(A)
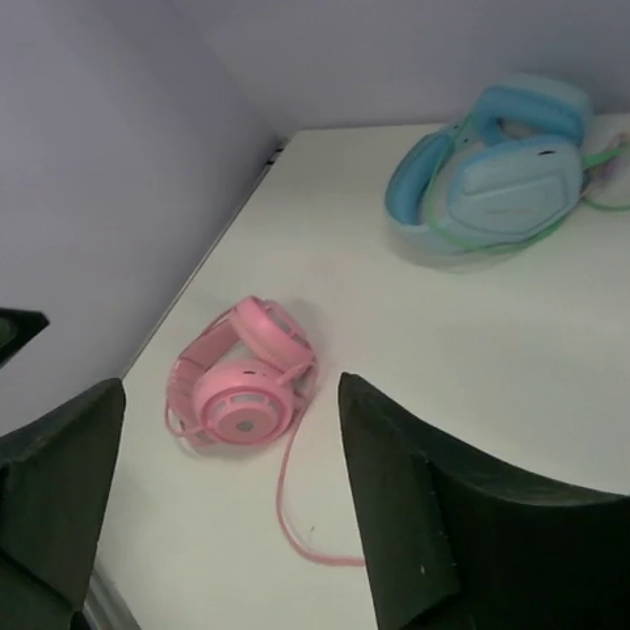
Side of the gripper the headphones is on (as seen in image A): right
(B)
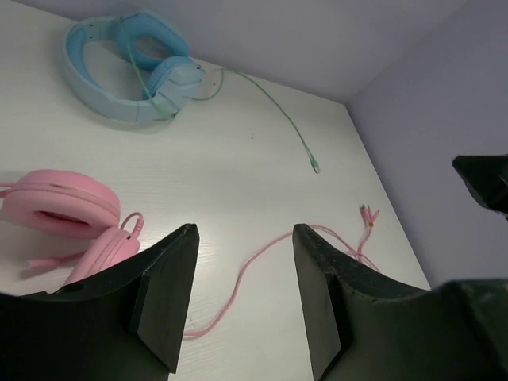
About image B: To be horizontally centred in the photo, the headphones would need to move right.
